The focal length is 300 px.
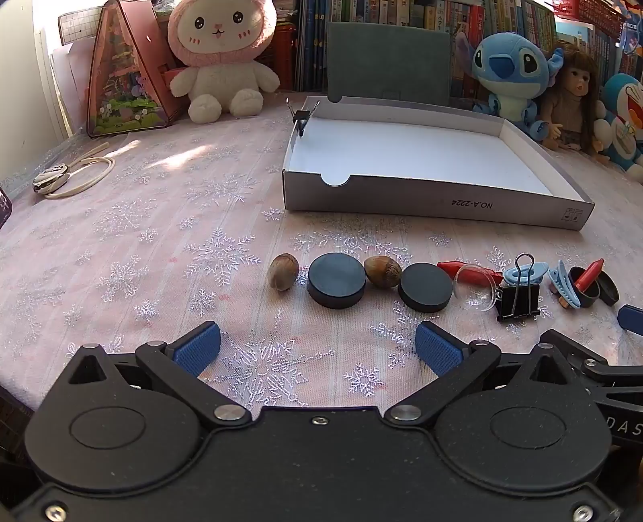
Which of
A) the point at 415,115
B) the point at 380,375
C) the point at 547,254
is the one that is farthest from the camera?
the point at 415,115

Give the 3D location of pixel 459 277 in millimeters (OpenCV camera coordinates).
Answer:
(86, 15, 171)

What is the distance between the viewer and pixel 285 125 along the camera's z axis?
36.6 cm

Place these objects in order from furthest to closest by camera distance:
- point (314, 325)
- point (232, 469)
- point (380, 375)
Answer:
point (314, 325), point (380, 375), point (232, 469)

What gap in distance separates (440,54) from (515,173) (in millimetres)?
270

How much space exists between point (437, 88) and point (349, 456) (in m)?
0.542

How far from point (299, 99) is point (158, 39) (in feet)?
0.920

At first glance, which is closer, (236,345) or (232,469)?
(232,469)

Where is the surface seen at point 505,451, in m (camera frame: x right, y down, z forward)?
(0.037, 0.039, 0.041)

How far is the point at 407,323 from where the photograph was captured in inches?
6.21

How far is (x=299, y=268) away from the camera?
18.6cm

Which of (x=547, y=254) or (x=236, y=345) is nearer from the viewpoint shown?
(x=236, y=345)

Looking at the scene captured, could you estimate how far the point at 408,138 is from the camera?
338 mm

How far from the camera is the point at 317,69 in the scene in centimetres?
48.4

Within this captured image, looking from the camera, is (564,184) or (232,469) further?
(564,184)

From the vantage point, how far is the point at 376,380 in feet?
0.441

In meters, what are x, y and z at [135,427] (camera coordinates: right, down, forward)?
(-0.039, 0.037, 0.047)

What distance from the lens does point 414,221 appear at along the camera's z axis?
0.725 feet

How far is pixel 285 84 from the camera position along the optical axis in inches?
19.47

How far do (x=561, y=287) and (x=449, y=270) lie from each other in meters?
0.091

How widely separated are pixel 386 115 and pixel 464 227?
0.232m

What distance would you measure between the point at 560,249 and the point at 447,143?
19.7cm

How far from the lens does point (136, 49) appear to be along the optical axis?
1.018ft
